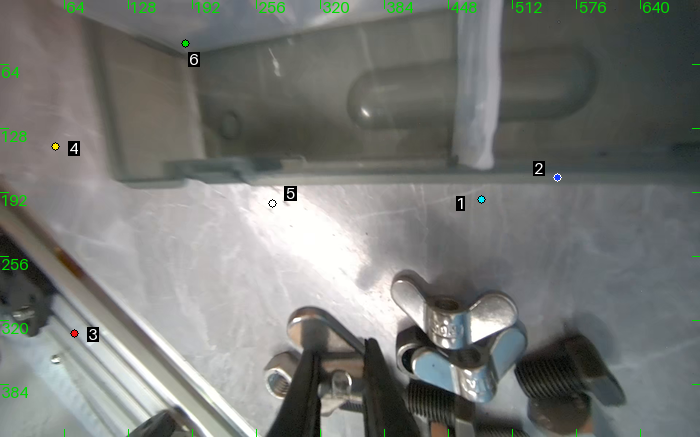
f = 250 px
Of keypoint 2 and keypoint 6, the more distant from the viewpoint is keypoint 6.
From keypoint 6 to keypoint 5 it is 8.8 centimeters.
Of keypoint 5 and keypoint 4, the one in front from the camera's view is keypoint 5.
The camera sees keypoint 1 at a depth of 11.4 centimeters.
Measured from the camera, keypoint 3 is 23.8 centimeters away.
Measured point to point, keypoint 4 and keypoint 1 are 30.2 centimeters apart.
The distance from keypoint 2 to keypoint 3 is 39.6 centimeters.
